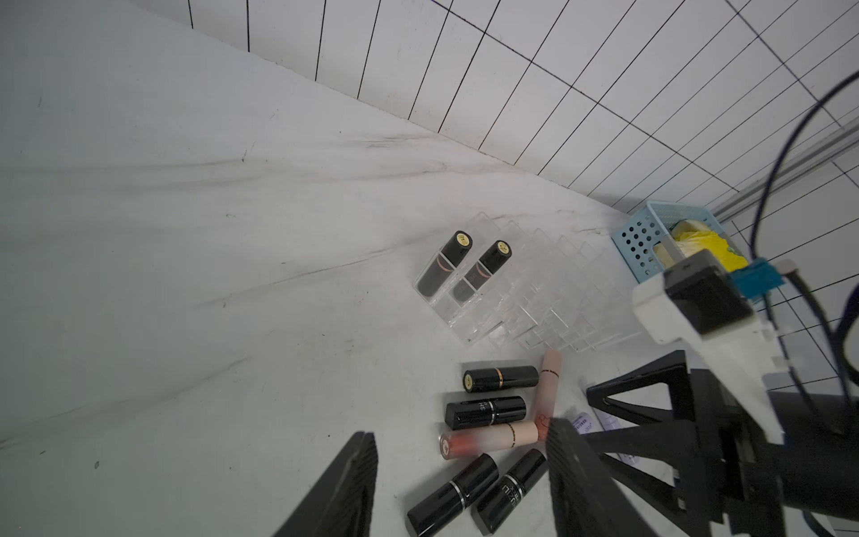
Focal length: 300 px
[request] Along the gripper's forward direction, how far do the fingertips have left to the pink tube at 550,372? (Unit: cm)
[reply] 17.5 cm
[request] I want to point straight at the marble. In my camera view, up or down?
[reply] Up
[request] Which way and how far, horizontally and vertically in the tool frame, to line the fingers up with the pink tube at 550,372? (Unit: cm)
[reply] Right 11.1 cm, then down 14.4 cm
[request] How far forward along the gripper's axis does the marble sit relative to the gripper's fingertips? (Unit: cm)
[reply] 18.4 cm
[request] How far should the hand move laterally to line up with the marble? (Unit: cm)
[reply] Left 18.3 cm
